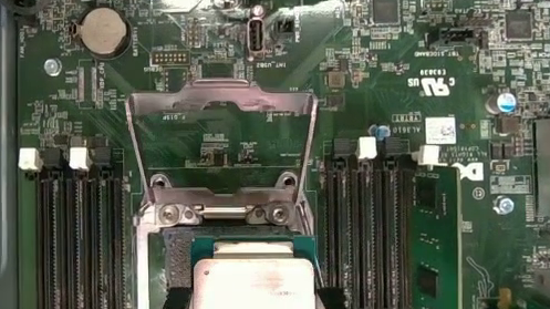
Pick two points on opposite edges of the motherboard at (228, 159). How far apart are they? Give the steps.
Real span ≈ 21.6 cm
Edges: (20, 162), (535, 155)
Span in the image = √((535 - 20)² + (162 - 155)²) = 515 px
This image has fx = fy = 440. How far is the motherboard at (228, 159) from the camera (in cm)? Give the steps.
Distance from the camera = focal length × real span / span in the image = 440 × 21.6 / 515 = 18.5 cm
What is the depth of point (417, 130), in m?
0.19
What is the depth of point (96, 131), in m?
0.19
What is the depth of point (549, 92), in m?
0.19
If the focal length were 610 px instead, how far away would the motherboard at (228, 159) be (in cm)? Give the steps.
Distance from the camera = focal length × real span / span in the image = 610 × 21.6 / 515 = 25.6 cm
